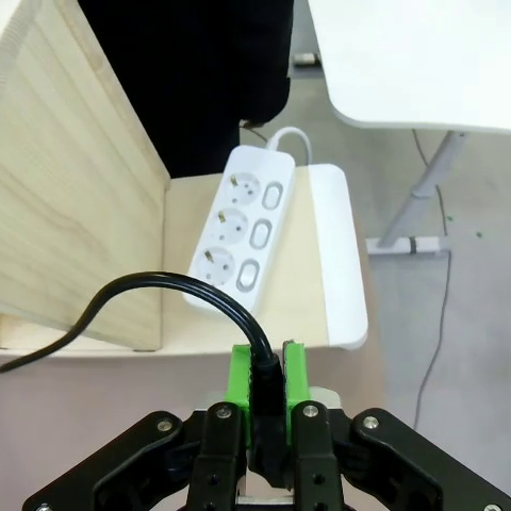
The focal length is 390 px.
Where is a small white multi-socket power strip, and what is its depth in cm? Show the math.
Pixel: (240, 236)
Edge pixels: (209, 212), (278, 235)
Span in the image = √((278 − 209)² + (235 − 212)²) = 73 px
Real span ≈ 7.3 cm
Depth = focal length × real span / span in the image = 390 × 7.3 / 73 = 39.0 cm
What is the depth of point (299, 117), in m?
1.525
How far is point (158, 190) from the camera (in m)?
0.395
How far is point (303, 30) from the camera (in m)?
1.694
